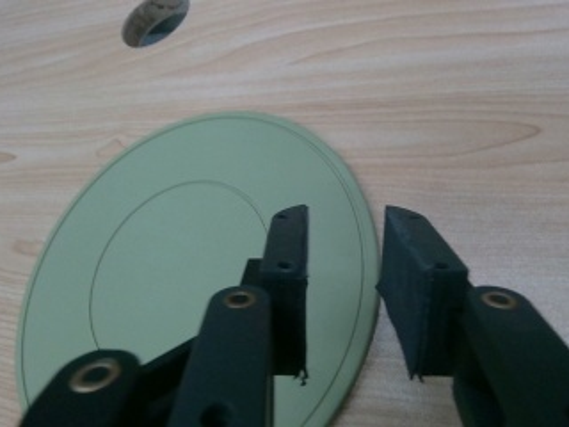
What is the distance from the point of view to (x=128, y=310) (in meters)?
0.160

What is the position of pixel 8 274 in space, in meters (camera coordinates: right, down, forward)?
(-0.136, 0.030, 0.200)

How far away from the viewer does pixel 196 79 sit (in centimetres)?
21.4

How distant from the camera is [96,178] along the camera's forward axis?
0.656 ft

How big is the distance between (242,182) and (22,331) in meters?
0.116

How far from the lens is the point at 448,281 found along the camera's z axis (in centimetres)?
7.1

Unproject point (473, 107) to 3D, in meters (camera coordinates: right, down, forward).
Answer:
(0.076, -0.042, 0.149)

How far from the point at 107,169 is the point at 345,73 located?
12.7cm

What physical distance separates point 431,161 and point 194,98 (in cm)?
12.7

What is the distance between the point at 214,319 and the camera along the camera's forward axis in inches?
2.59

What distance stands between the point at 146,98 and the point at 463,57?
0.165 metres

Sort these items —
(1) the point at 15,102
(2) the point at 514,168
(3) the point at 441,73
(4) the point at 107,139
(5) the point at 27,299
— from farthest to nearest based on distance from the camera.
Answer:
(1) the point at 15,102 > (4) the point at 107,139 > (5) the point at 27,299 > (3) the point at 441,73 > (2) the point at 514,168

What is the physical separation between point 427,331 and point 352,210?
0.076 meters

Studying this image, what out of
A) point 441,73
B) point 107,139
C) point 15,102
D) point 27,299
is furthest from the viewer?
point 15,102

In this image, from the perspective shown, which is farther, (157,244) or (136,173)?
(136,173)

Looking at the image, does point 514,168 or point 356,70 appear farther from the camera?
point 356,70

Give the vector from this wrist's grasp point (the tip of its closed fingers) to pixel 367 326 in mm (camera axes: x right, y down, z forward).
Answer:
(10, 30, 13)

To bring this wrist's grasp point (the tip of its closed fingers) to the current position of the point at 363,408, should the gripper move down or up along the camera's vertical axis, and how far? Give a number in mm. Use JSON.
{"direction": "down", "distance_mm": 55}

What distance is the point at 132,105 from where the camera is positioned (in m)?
0.223

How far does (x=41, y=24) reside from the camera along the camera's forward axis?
0.987 ft

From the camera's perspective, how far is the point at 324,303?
5.23 inches

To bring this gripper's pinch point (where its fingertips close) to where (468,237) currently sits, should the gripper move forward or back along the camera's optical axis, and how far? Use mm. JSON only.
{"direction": "forward", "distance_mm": 19}

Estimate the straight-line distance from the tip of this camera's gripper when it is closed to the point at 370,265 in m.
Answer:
0.028

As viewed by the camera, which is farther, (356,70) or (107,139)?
(107,139)

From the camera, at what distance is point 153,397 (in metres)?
0.065

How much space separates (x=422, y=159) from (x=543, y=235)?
50 millimetres

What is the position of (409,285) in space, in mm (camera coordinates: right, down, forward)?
(26, 15, 80)
